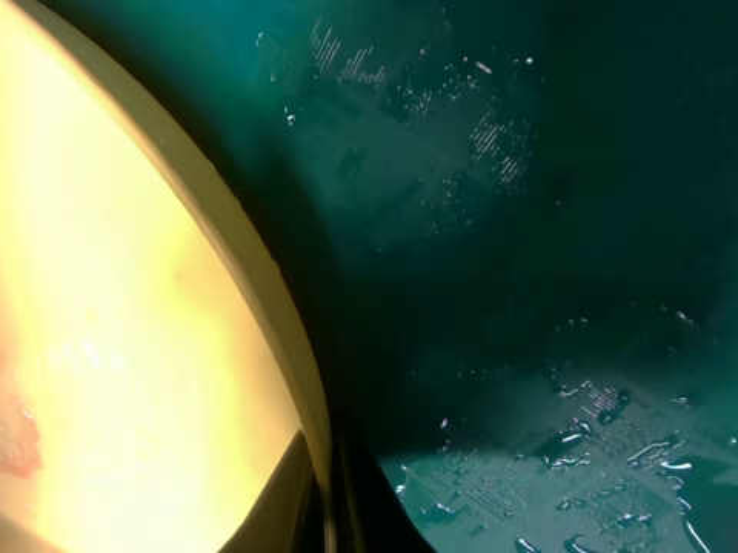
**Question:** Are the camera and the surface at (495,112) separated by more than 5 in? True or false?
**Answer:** False.

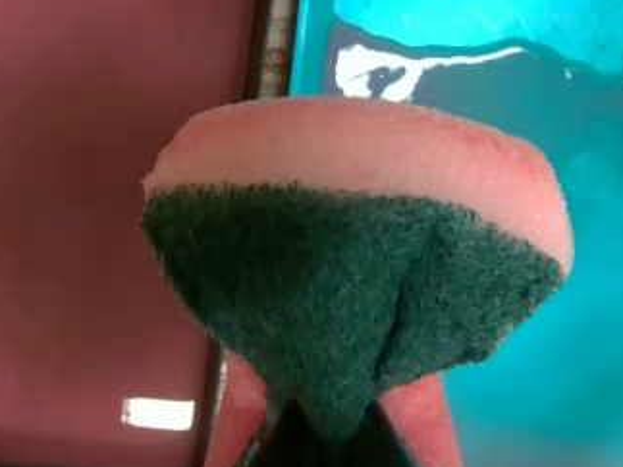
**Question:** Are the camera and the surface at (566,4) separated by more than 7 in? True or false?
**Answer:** True.

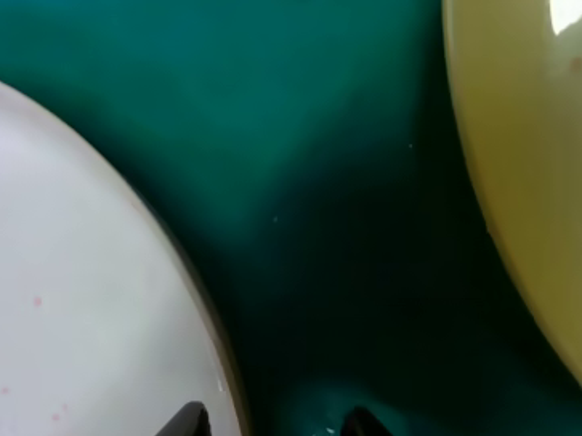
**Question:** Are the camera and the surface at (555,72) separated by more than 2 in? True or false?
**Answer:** True.

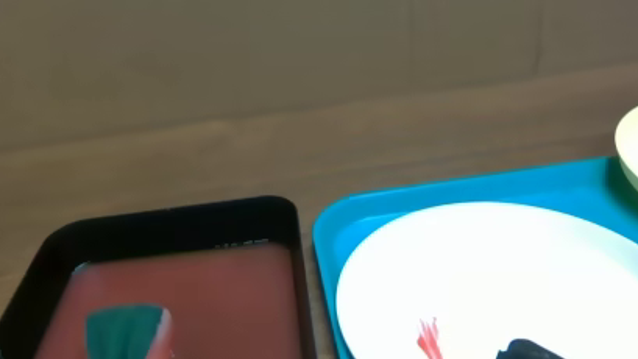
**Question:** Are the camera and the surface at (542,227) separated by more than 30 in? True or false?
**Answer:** False.

